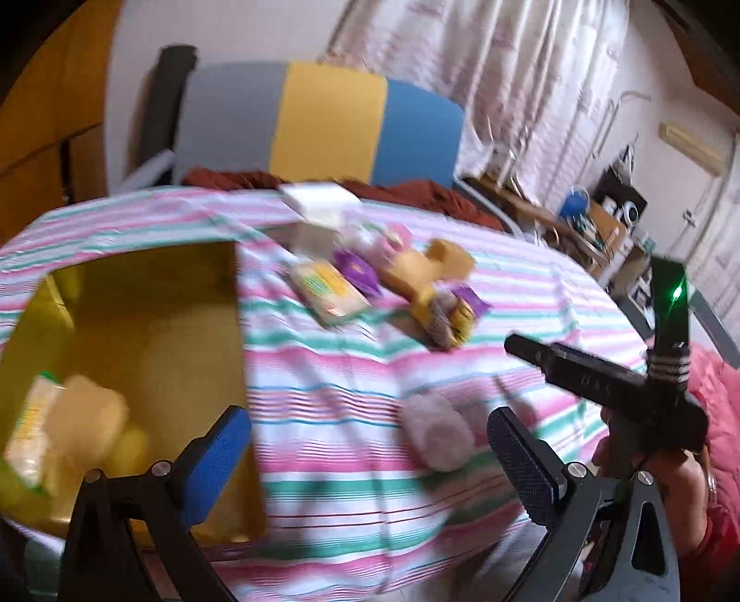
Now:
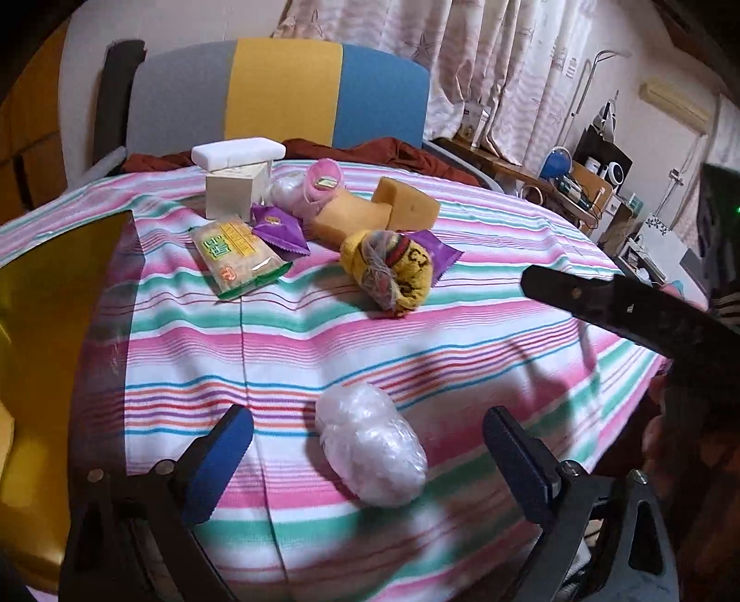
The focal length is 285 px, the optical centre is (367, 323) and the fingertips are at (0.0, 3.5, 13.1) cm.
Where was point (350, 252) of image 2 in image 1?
[423, 306]
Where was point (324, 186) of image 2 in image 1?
[396, 245]
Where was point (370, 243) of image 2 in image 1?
[437, 301]
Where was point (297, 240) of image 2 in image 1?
[375, 286]
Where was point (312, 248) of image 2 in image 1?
[385, 293]
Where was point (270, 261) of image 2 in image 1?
[360, 303]
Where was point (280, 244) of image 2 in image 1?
[364, 288]
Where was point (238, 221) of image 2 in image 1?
[328, 264]
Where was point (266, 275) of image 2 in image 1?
[354, 312]
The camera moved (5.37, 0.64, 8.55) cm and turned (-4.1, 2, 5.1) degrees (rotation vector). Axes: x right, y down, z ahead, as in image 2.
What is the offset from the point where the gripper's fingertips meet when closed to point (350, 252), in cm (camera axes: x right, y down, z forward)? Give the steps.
In image 1: (423, 306)
Lens distortion: small
Corrected for the turn = (423, 306) rotated by (4.1, -2, -5.1) degrees = (410, 281)
Shift in x = 410 - 350 = 60 px
Pixels from centre = 410 - 367 = 43 px
Depth = (focal length × move right - pixels from centre × move ahead) / shift = (285 × 5.37 - 43 × 8.55) / 60 = (1530.45 - 367.65) / 60 = 1162.8 / 60 = 19.4 cm
Right of the camera ≈ -1.2 cm
Down from the camera ≈ -5.0 cm
Offset = (right, down, depth) - fingertips = (-1.2, -5.0, 19.4) - (0.0, 3.5, 13.1) = (-1.2, -8.5, 6.3) cm
Between the fingers? no
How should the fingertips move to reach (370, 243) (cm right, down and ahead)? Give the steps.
In image 1: (437, 301)
Lens distortion: small
Corrected for the turn = (437, 301) rotated by (4.1, -2, -5.1) degrees = (424, 275)
Shift in x = 424 - 370 = 54 px
Pixels from centre = 424 - 367 = 57 px
Depth = (focal length × move right - pixels from centre × move ahead) / shift = (285 × 5.37 - 57 × 8.55) / 54 = (1530.45 - 487.35) / 54 = 1043.1 / 54 = 19.3 cm
Right of the camera ≈ 0.2 cm
Down from the camera ≈ -5.6 cm
Offset = (right, down, depth) - fingertips = (0.2, -5.6, 19.3) - (0.0, 3.5, 13.1) = (0.2, -9.1, 6.2) cm
Between the fingers? no
